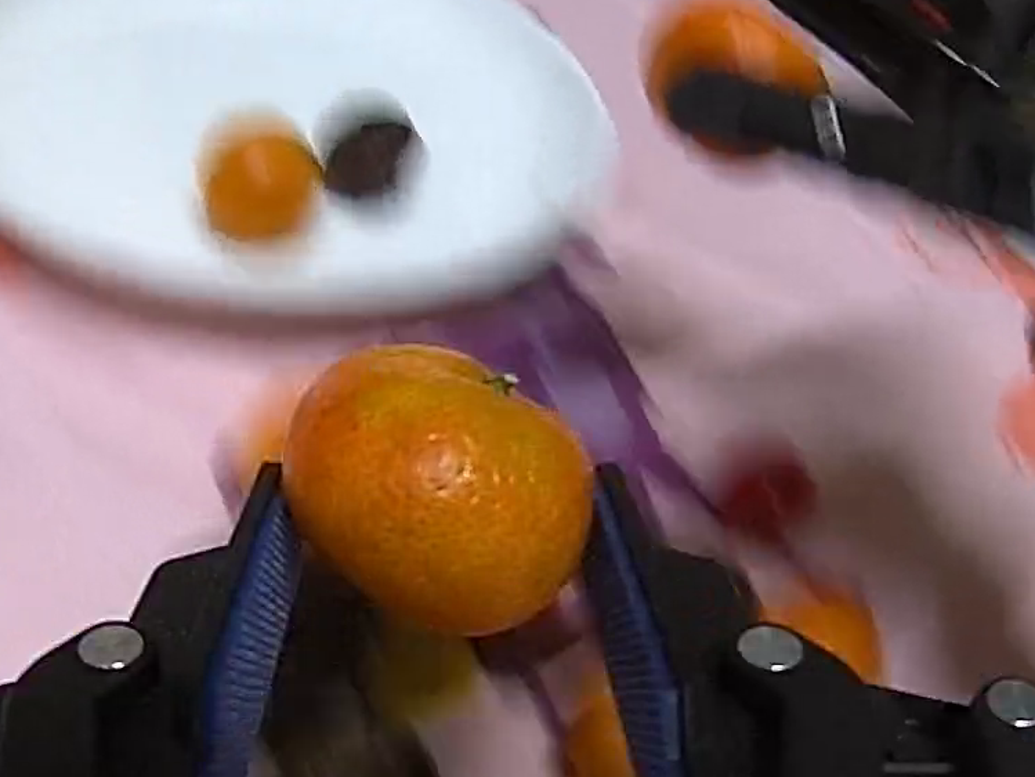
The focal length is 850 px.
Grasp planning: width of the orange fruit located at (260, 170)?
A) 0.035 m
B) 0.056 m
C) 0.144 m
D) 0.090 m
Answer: A
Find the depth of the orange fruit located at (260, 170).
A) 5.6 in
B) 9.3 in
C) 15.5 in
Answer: B
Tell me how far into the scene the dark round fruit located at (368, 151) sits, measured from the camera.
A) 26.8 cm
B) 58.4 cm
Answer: A
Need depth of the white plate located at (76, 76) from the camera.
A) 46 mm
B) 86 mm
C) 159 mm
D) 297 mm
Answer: D
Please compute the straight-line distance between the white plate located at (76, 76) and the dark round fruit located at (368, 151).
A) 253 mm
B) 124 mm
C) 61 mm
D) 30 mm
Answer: B
